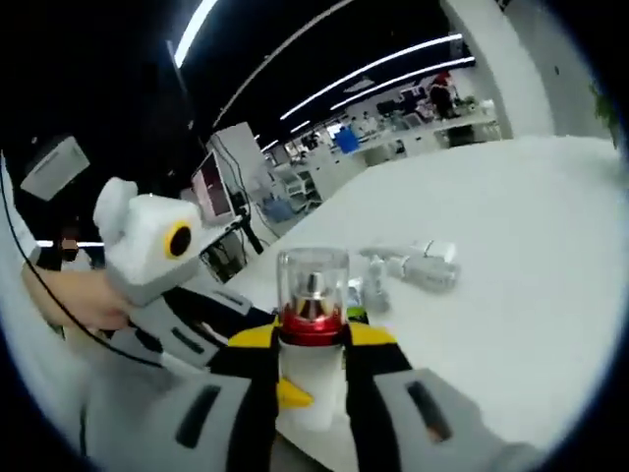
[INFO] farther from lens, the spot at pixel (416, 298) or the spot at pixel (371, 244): The spot at pixel (371, 244).
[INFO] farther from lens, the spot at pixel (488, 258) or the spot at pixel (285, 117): The spot at pixel (285, 117).
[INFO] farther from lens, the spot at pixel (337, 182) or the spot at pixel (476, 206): The spot at pixel (337, 182).
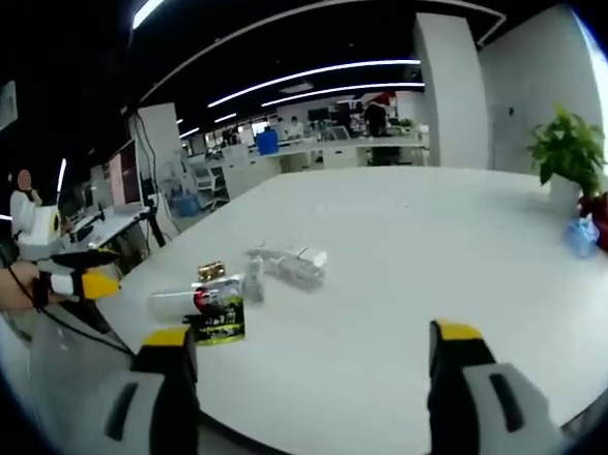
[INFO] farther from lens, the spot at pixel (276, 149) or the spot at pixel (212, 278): The spot at pixel (276, 149).
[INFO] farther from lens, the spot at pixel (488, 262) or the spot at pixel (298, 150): The spot at pixel (298, 150).
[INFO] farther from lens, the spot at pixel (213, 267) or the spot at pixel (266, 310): The spot at pixel (213, 267).
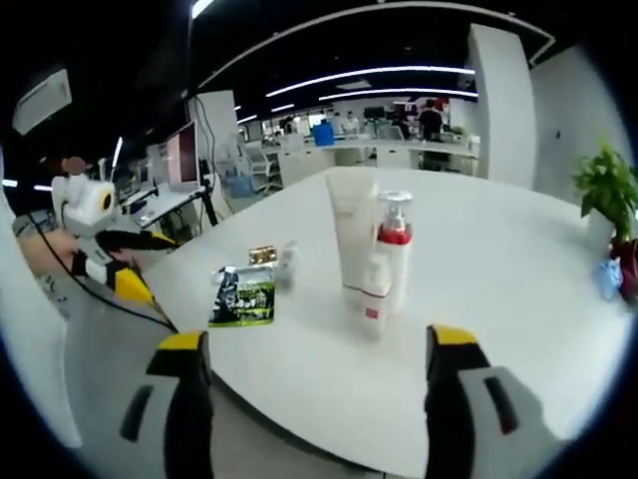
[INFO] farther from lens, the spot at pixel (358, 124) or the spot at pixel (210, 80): The spot at pixel (358, 124).
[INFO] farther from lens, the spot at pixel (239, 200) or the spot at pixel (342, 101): The spot at pixel (342, 101).
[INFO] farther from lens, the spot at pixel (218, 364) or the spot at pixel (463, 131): The spot at pixel (463, 131).
